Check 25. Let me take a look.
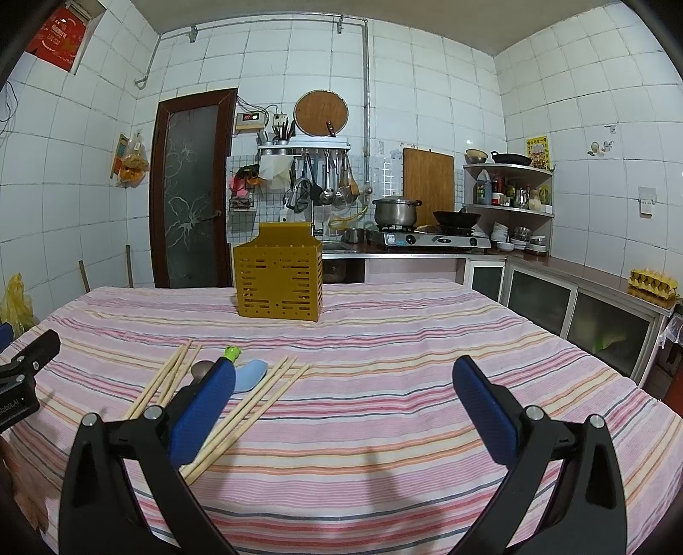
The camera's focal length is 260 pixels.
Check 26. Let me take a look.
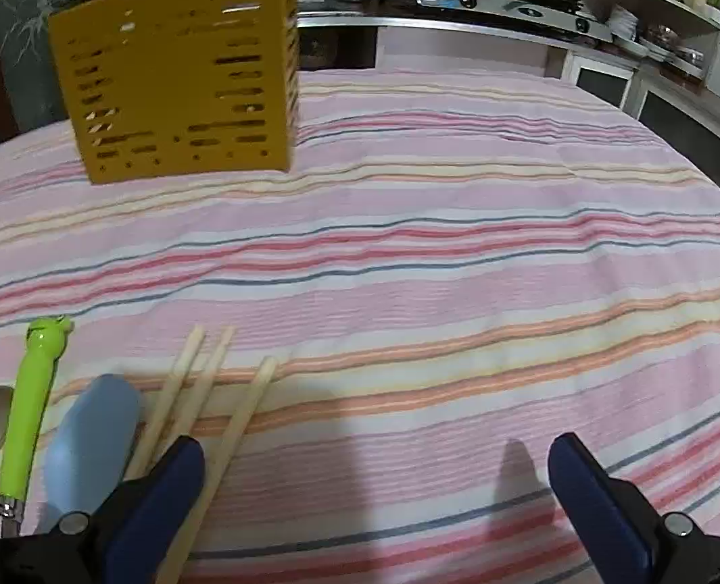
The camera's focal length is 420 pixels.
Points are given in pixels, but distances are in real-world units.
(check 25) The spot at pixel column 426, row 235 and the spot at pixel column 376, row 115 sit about 1.0 metres from each other.
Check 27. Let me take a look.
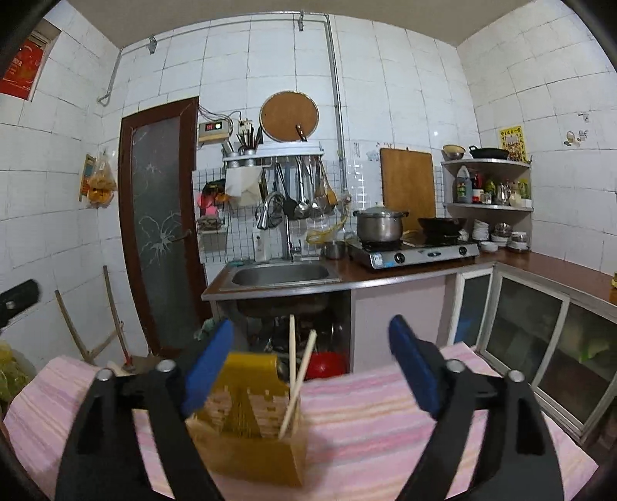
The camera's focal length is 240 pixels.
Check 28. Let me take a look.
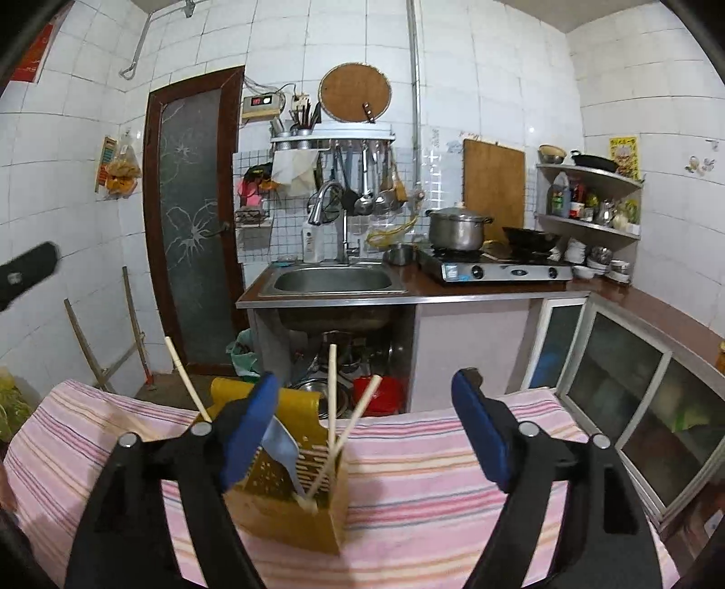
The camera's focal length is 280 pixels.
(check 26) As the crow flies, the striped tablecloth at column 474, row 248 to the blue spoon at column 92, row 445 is 0.2 metres.
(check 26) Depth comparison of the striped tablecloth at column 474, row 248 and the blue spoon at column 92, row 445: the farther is the striped tablecloth.
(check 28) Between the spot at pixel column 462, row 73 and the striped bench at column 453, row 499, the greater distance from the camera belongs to the spot at pixel column 462, row 73.
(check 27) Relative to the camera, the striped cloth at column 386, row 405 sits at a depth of 0.3 metres.
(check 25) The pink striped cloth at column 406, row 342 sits 0.4 metres from the camera.
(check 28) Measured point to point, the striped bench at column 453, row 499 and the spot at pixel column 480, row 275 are 0.9 metres apart.
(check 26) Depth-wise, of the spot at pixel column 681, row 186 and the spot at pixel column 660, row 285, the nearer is the spot at pixel column 660, row 285.
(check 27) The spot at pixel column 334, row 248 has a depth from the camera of 1.4 metres.
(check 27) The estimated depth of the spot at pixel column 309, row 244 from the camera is 1.4 metres.
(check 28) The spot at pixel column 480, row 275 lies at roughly 1.0 metres from the camera.
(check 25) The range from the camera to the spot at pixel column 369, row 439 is 0.2 metres.
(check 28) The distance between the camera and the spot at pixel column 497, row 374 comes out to 1.2 metres.
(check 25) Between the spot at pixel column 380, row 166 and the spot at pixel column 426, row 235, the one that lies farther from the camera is the spot at pixel column 380, row 166.
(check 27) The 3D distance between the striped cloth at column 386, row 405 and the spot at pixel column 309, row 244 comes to 1.2 metres.
